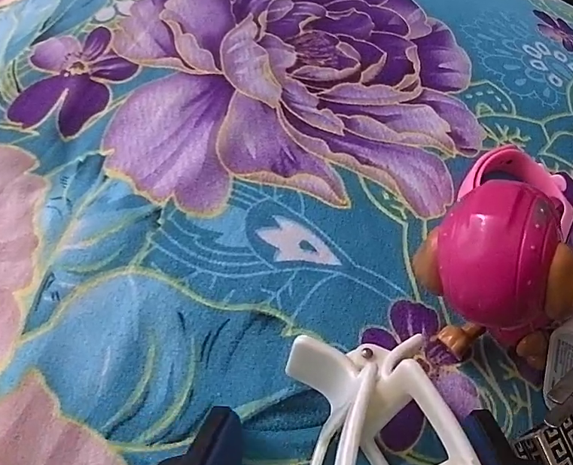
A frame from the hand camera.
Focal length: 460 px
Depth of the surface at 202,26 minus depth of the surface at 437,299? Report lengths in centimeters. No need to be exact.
The surface at 202,26 is 8 centimetres farther back.
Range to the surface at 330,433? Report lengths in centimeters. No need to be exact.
12 centimetres from the camera.
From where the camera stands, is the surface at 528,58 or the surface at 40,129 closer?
The nearer one is the surface at 40,129.
